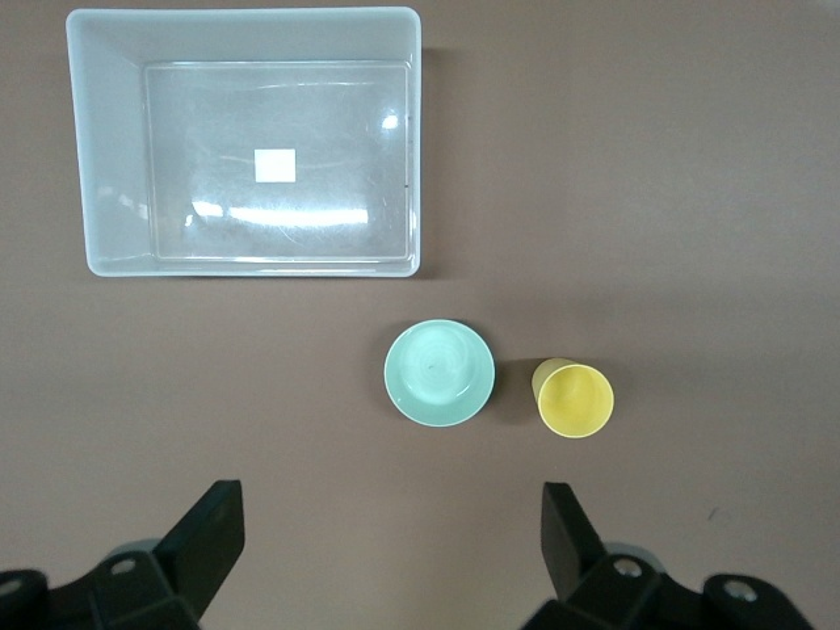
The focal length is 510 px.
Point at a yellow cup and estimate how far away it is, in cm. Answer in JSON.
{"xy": [572, 393], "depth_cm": 58.6}
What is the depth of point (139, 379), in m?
0.601
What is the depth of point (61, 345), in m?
0.596
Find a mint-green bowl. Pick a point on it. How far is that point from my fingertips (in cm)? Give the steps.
Where the fingertips would meet: at (392, 512), depth ≈ 16.4 cm
Mint-green bowl: at (439, 364), depth ≈ 59.6 cm
Ahead = object depth - fingertip depth = 59.6 - 16.4 = 43.2 cm
Right of the fingertips ≈ 2.8 cm
Down from the fingertips ≈ -1.1 cm
Total distance = √(ahead² + right² + down²) = √(43.2² + 2.8² + (-1.1)²) = 43.3 cm
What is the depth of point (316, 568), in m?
0.631
